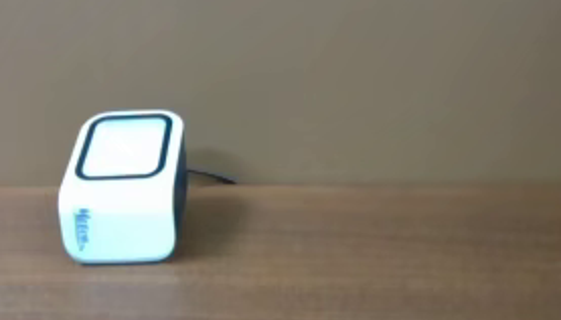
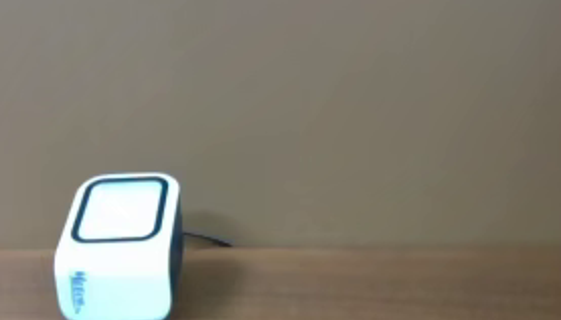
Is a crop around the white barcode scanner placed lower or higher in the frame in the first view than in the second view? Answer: higher
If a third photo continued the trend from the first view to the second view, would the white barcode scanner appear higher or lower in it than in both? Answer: lower
